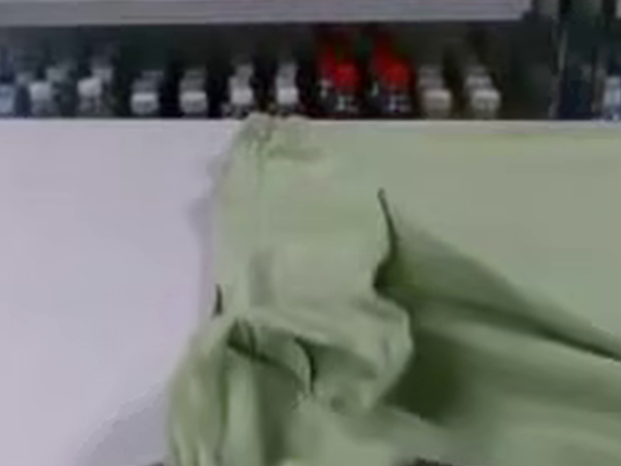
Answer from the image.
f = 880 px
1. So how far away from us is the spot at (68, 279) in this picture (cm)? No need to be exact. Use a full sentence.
Seen from the camera, the spot at (68, 279) lies at a depth of 33 cm.
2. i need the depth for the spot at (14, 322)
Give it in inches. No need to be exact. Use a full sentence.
The spot at (14, 322) sits 12 in from the camera.
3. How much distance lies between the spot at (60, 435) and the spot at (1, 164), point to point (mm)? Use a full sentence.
Taking depth into account, the spot at (60, 435) and the spot at (1, 164) are 225 mm apart.
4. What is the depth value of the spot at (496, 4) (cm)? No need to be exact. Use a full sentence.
The camera sees the spot at (496, 4) at a depth of 123 cm.
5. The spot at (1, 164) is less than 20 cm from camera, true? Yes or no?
no
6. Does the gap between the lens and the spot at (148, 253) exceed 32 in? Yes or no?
no
